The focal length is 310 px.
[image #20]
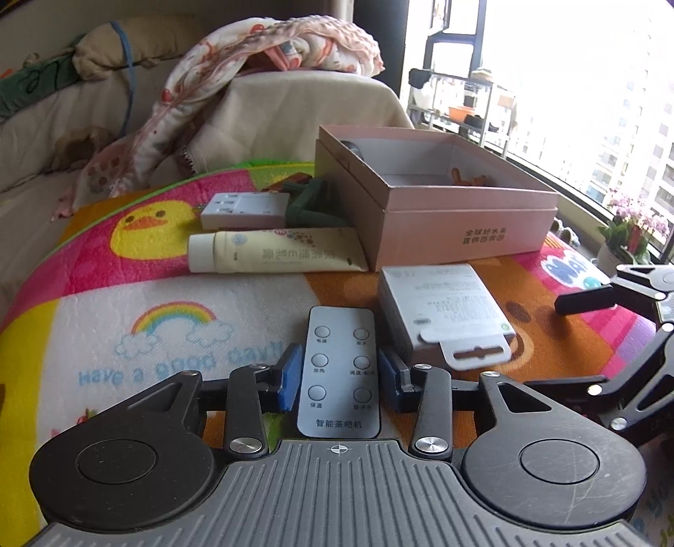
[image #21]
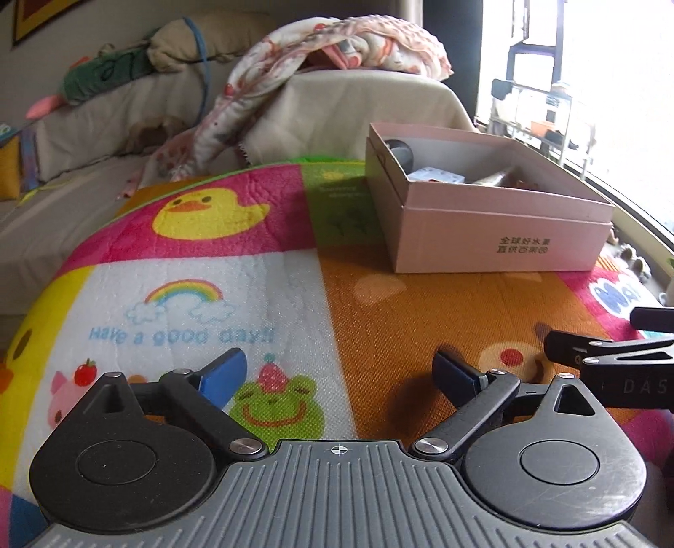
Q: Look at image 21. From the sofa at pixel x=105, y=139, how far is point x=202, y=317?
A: Straight line: 44.8 inches.
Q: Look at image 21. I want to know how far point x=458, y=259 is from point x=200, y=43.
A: roughly 40.9 inches
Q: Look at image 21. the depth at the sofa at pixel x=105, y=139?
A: It's about 32.8 inches away.
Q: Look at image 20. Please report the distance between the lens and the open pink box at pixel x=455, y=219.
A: 8.8 inches or so.
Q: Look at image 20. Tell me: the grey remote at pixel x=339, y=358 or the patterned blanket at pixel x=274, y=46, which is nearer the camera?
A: The grey remote is closer.
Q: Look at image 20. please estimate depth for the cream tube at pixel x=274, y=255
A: I'd estimate 8.6 inches.
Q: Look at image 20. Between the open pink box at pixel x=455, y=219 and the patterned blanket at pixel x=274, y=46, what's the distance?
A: Around 14.7 inches.
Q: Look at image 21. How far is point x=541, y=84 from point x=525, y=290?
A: roughly 113.8 inches
